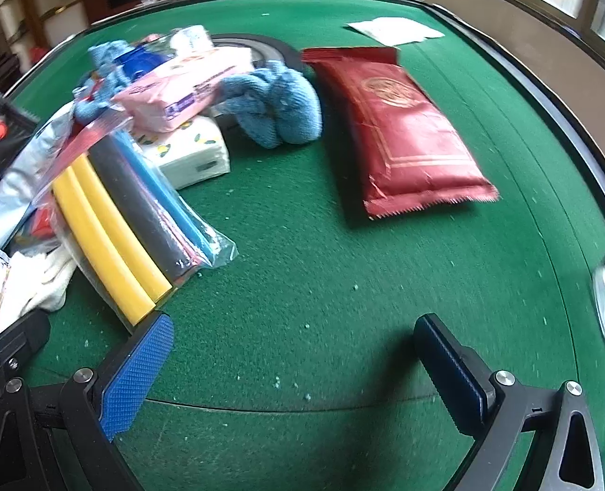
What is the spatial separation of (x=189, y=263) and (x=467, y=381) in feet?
0.334

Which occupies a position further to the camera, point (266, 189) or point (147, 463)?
point (266, 189)

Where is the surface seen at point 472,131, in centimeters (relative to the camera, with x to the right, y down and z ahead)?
(13.7, -9.0, 19.0)

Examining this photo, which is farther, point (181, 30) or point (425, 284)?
point (181, 30)

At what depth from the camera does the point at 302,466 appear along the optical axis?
84 millimetres

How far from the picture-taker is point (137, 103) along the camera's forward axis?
0.117 metres

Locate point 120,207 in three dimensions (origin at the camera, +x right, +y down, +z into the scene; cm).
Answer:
(-7.1, -1.5, 9.7)

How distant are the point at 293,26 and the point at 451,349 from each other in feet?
1.291

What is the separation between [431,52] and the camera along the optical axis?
278 millimetres

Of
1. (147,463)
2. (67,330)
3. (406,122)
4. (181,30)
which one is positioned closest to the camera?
(147,463)

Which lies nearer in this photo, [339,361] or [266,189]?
[339,361]

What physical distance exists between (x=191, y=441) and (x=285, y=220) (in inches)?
4.27

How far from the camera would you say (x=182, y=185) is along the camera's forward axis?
5.49 inches

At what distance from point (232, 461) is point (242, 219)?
109 mm

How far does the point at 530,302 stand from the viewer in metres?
0.118

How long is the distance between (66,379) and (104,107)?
14.2cm

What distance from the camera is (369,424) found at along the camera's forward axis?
92mm

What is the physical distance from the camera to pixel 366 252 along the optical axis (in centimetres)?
13.2

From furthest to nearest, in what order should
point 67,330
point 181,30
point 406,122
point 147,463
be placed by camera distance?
point 181,30
point 406,122
point 67,330
point 147,463

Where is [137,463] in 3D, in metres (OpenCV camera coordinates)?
(-0.065, 0.089, 0.077)

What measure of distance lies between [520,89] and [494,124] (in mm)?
146

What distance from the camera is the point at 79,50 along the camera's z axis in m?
0.344

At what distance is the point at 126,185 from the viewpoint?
0.323 ft
